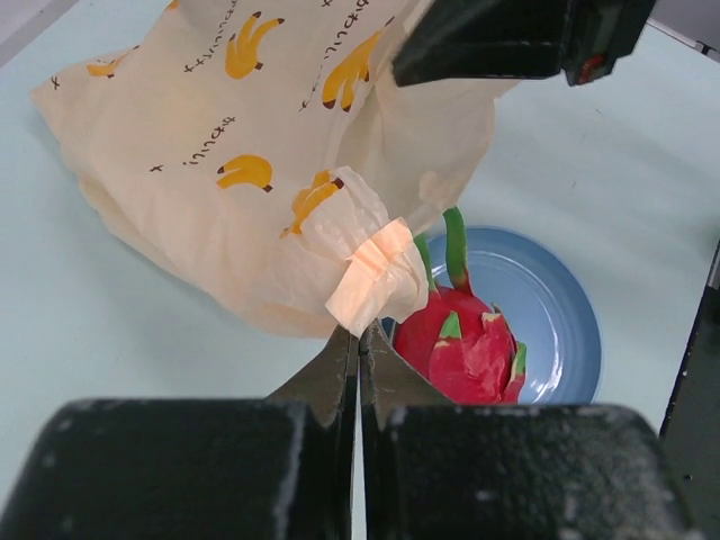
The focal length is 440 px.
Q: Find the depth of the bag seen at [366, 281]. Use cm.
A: 13.0
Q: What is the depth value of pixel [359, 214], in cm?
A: 14.0
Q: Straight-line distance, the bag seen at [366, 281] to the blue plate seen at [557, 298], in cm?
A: 33.0
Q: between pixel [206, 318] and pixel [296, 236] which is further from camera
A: pixel [206, 318]
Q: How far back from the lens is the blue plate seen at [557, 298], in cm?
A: 40.6
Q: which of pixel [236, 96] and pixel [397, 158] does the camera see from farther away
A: pixel [236, 96]
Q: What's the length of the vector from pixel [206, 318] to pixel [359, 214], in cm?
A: 27.1
